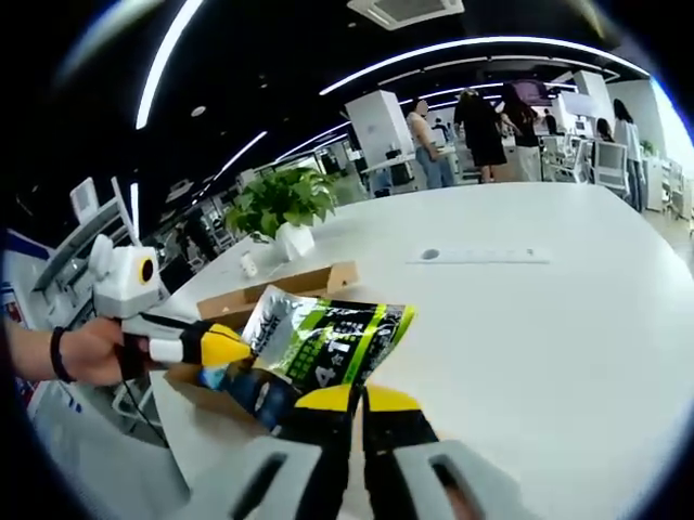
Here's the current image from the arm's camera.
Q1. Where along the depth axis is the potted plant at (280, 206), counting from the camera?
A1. 61.9 cm.

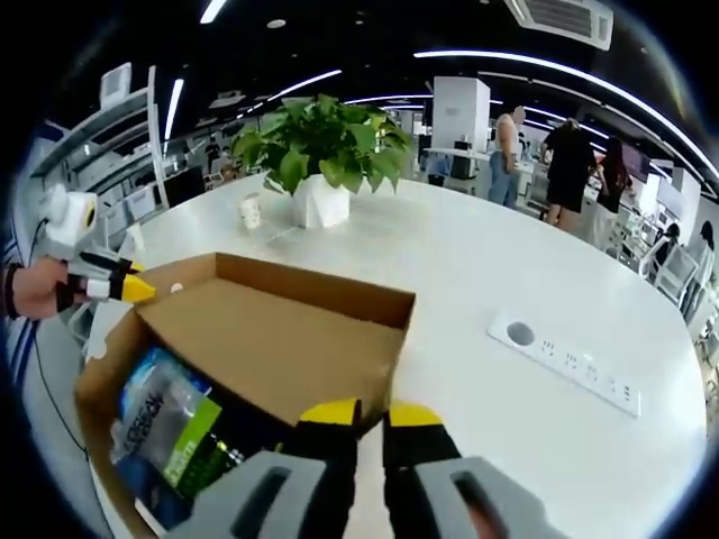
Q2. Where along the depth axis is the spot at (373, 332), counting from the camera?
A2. 21.6 cm.

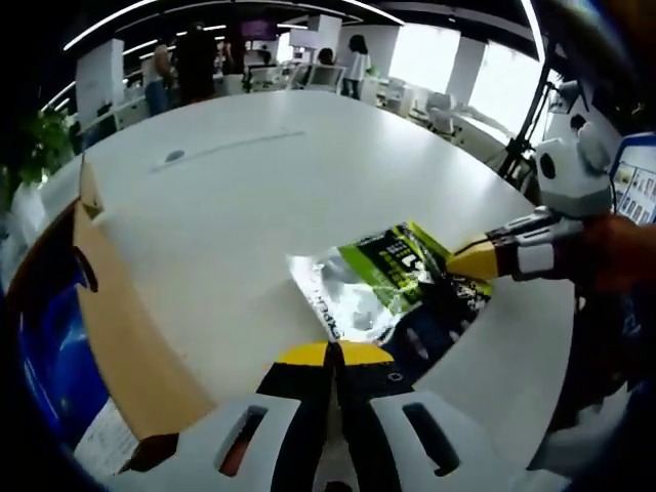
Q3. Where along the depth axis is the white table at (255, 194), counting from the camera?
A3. 22.2 cm.

